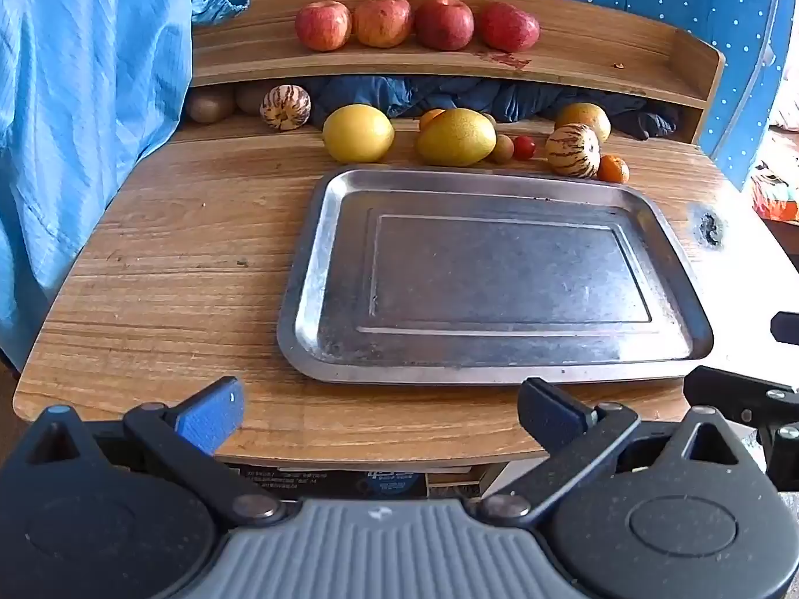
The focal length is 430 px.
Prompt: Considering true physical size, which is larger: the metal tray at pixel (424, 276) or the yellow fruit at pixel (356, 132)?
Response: metal tray

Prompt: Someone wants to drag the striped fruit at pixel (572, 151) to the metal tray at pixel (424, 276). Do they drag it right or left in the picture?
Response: left

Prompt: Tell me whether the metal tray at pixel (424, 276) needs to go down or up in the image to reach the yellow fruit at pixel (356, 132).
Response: up

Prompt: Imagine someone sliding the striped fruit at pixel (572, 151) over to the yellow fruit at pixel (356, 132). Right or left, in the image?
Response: left

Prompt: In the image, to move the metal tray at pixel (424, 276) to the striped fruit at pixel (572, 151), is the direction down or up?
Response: up

